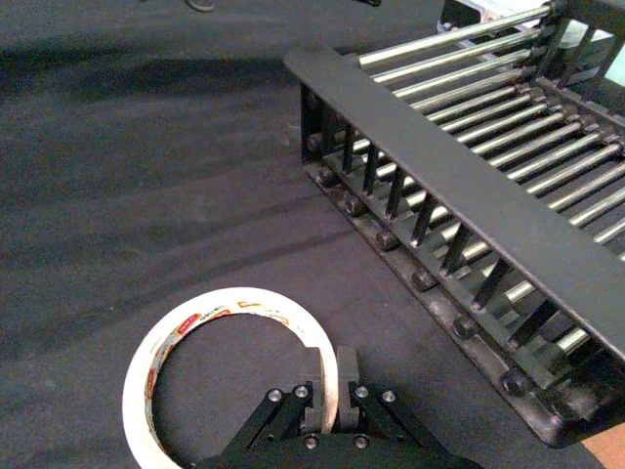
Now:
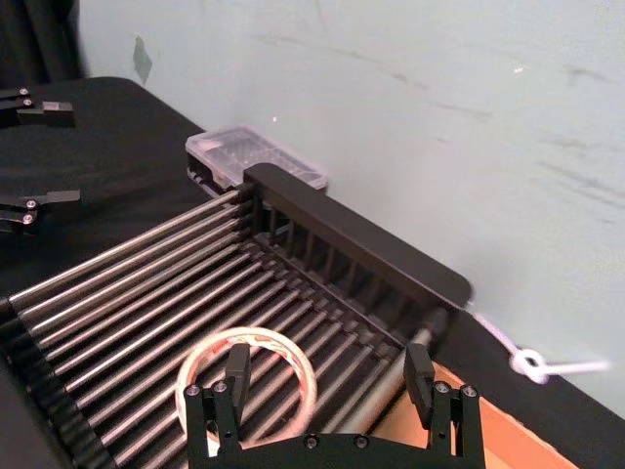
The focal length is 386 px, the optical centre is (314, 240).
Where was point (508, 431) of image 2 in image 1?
out of view
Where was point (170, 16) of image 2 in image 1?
out of view
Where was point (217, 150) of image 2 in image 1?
out of view
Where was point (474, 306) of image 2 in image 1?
out of view
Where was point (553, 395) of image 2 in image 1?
out of view
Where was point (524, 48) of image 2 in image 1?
out of view
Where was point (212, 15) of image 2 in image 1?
out of view
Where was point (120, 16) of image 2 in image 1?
out of view
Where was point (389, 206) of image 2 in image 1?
out of view
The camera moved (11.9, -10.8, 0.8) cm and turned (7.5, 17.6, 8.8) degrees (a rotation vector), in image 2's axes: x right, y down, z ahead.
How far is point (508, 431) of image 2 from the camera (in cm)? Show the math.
Match in image 1: out of view, so can't triangulate
Estimated depth ~ 24.9 cm
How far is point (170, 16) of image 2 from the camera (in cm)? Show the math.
Match in image 1: out of view, so can't triangulate
Estimated depth ~ 53.5 cm
